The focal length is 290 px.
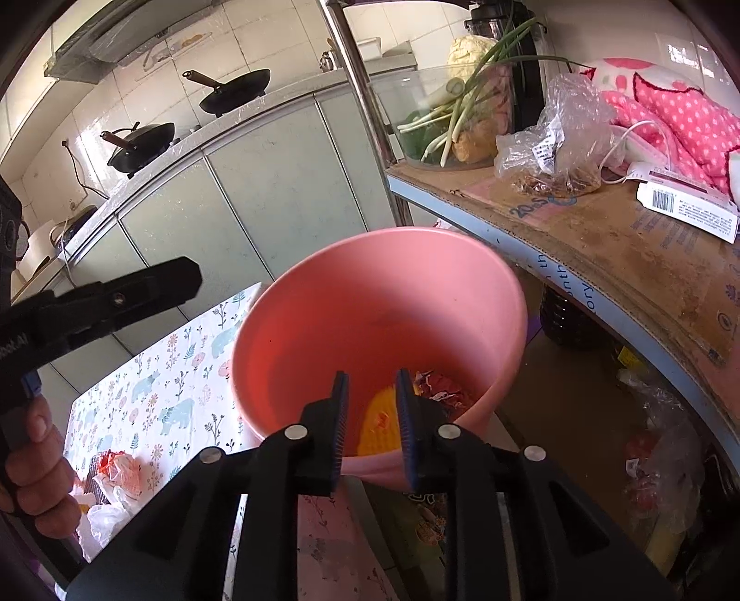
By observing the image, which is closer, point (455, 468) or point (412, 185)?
point (455, 468)

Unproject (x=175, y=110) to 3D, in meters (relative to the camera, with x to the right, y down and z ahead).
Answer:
(-0.970, -0.962, 0.901)

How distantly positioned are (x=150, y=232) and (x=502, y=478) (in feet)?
3.58

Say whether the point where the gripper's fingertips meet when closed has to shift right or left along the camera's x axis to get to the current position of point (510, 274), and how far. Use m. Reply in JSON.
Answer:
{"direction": "right", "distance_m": 0.095}

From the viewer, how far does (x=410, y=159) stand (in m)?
0.40

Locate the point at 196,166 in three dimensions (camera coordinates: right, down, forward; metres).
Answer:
(-0.556, -0.441, 0.705)

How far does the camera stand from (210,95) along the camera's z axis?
71.2 cm

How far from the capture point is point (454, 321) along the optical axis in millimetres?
298

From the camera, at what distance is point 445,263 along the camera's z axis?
0.26 metres

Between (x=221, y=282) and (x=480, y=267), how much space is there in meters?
0.97

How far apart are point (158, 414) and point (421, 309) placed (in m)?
0.33

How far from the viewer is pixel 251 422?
153 mm

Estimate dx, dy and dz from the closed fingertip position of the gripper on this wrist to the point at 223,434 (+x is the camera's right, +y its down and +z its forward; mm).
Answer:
(-127, 74, 72)

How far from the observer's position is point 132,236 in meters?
0.72

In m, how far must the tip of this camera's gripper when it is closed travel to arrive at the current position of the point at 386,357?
0.23

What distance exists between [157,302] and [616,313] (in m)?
0.27

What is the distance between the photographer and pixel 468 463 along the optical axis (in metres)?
0.06

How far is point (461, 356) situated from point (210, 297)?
3.176ft

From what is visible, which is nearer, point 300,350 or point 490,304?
point 490,304

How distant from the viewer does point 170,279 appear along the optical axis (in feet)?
0.32

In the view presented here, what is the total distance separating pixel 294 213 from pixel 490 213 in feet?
2.60

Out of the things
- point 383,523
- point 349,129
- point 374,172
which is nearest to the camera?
point 383,523

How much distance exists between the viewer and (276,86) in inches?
40.91

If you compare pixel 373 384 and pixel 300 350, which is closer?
pixel 300 350

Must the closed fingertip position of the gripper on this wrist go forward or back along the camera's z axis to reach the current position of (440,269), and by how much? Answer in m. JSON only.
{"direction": "forward", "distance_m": 0.140}

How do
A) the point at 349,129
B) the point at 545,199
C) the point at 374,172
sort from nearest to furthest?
the point at 545,199 < the point at 349,129 < the point at 374,172

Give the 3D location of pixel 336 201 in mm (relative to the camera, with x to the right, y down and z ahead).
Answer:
(-122, -361, 948)
